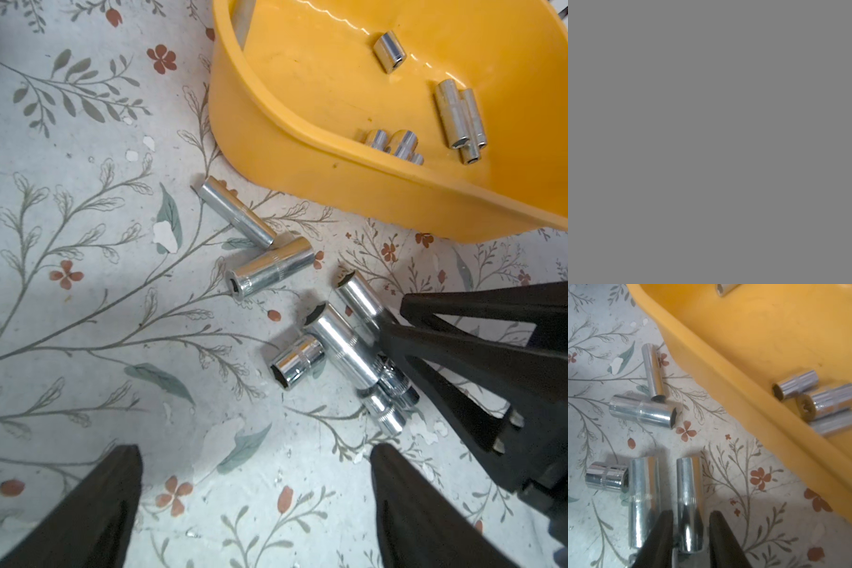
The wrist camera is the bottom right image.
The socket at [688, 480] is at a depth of eleven centimetres.
